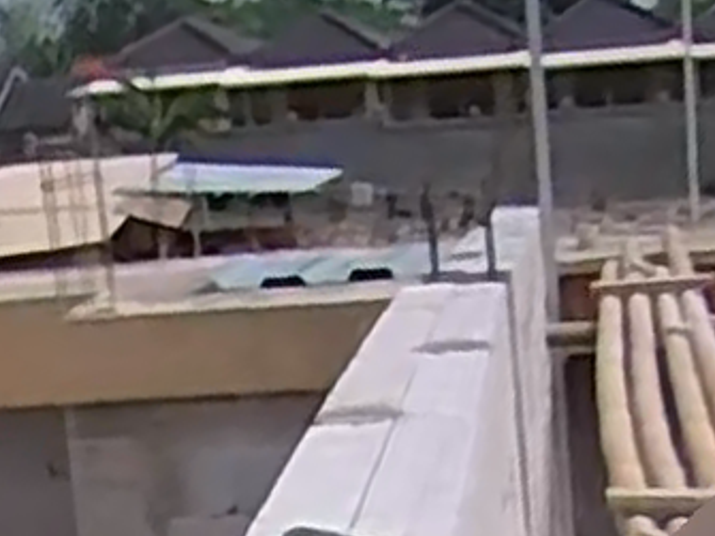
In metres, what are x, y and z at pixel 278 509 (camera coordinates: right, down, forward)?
(-0.062, 0.188, 1.204)

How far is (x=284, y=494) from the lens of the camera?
3.997ft

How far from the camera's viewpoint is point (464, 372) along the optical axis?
1.662m

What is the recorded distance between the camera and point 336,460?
4.291ft

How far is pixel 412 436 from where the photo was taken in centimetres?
133.7

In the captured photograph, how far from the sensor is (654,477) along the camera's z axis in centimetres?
271.3

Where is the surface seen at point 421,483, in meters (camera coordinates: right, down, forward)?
(0.054, 0.182, 1.303)

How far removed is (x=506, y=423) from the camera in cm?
193.1

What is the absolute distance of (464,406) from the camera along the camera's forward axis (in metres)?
1.696

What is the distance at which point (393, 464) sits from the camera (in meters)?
1.315

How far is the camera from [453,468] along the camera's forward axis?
1.362 meters

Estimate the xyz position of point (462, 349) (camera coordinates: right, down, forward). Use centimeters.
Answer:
(11.3, 8.8, 167.5)
